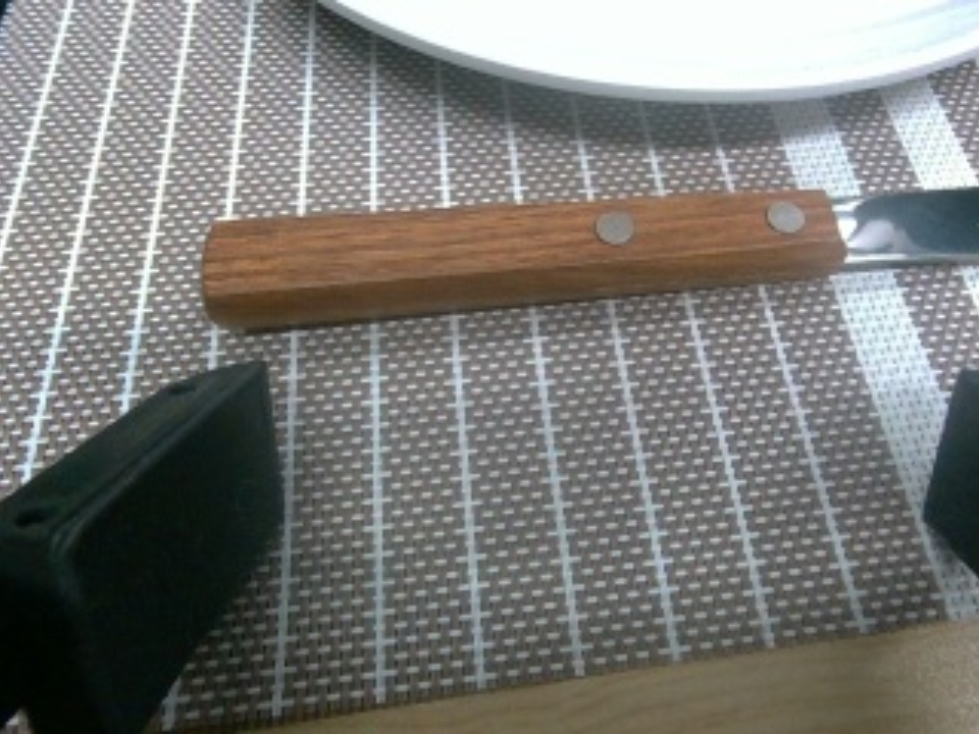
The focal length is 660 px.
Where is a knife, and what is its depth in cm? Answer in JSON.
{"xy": [322, 267], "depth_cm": 9.5}
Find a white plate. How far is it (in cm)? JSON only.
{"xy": [702, 50], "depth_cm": 12.4}
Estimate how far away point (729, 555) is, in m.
0.091
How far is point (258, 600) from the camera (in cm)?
8.8
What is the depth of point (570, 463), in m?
0.096
